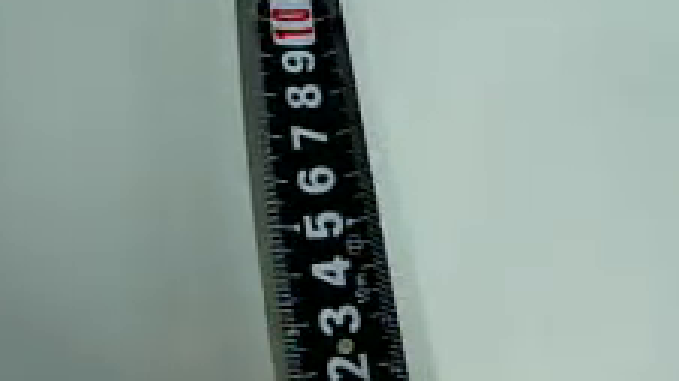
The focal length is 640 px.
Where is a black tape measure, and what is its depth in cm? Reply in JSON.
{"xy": [331, 286], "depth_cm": 11.9}
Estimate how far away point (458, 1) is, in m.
0.165
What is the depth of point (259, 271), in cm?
13.9
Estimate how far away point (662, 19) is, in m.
0.164
